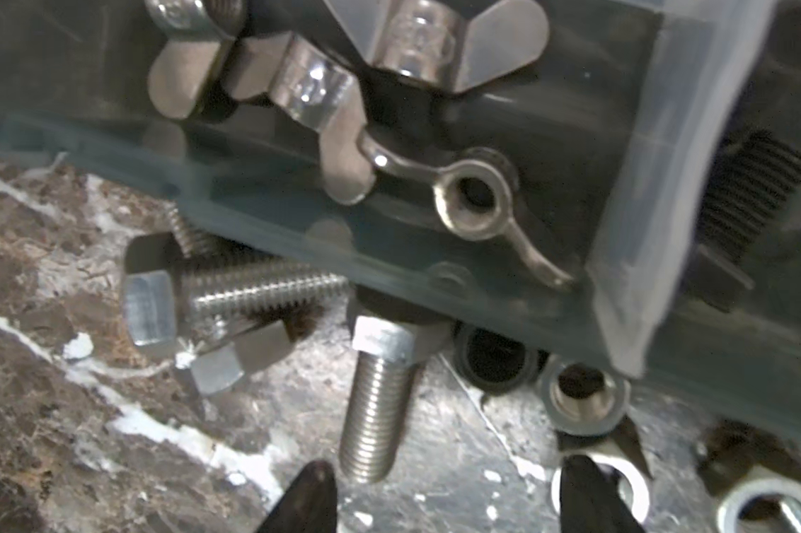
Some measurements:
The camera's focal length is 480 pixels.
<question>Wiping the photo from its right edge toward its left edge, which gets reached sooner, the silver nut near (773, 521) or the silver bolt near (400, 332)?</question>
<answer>the silver nut</answer>
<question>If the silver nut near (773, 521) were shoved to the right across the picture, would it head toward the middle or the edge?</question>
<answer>the edge</answer>
